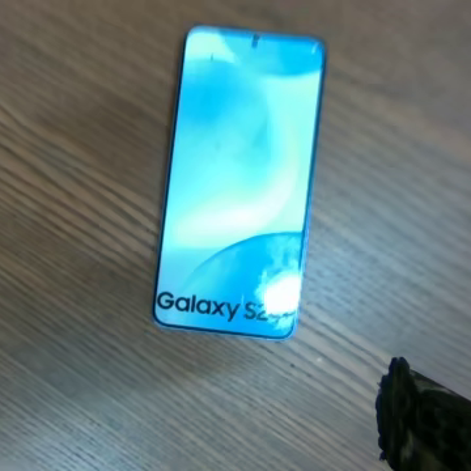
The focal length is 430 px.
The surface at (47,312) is 0 mm above the table.
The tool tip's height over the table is 136 mm.
